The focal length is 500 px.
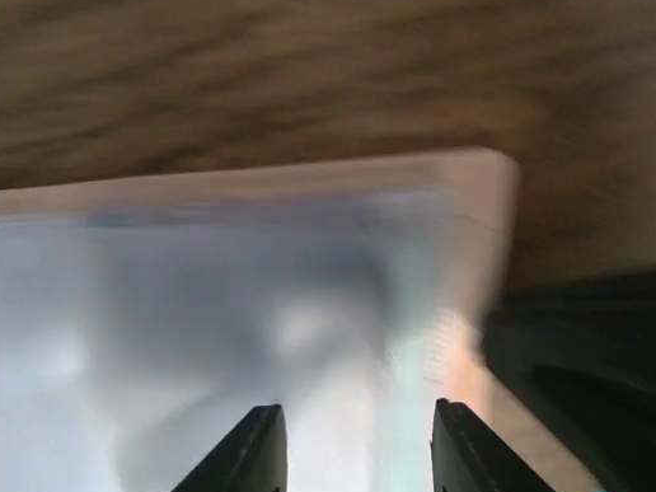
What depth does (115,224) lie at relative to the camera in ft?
0.347

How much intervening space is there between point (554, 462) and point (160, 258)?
132mm

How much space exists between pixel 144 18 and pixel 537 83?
3.15 inches

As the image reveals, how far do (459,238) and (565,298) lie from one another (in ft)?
0.088

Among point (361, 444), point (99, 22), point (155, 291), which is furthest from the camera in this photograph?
point (361, 444)

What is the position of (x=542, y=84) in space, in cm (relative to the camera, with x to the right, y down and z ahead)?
(4.7, -3.5, 10.6)

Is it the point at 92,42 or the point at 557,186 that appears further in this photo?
the point at 557,186

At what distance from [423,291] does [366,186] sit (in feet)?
0.102

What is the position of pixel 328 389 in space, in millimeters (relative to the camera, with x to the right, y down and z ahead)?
(0, 37, 128)

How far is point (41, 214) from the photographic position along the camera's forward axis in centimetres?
10.3

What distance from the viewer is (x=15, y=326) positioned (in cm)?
11.1

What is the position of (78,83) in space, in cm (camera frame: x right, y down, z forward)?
(-4.6, -3.0, 9.5)

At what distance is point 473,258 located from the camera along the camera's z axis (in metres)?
0.120

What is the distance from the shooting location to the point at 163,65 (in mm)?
96

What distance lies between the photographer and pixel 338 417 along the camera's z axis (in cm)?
13.2

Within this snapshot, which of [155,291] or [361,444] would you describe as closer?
[155,291]

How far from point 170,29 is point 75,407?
0.291 feet

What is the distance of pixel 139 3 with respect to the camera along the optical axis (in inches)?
3.59

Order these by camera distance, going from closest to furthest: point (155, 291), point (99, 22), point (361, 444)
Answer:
point (99, 22)
point (155, 291)
point (361, 444)

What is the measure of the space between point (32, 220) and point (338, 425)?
87mm

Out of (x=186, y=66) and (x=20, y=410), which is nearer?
(x=186, y=66)

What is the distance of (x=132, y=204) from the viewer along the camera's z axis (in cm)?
10.5

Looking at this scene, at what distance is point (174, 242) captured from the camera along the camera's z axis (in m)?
0.109
